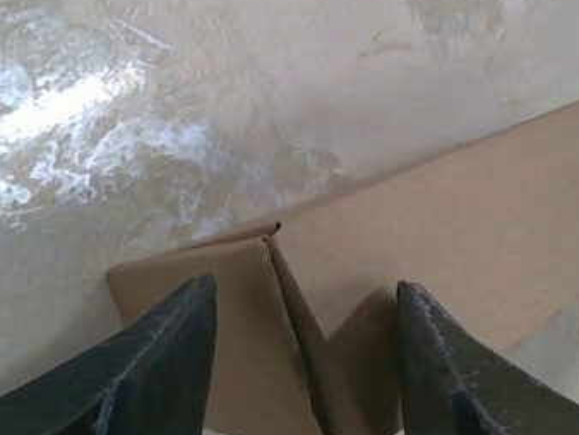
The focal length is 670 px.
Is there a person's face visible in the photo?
No, there isn't.
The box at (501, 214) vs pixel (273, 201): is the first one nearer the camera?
Yes
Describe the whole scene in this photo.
Two dark gripper fingers reach in from the bottom of the view over folded brown cardboard. The cardboard rests on a pale, worn surface with whitish scuffs and a bright shiny patch at the left.
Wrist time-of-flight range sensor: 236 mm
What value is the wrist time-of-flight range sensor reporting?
The wrist time-of-flight range sensor is reporting 236 mm.
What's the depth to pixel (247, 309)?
Around 15.7 cm
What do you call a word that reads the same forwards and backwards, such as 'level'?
A palindrome
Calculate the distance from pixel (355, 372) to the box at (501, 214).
Around 6.5 cm
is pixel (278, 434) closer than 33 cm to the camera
Yes
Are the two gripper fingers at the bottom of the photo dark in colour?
Yes, both gripper fingers are black or very dark grey.
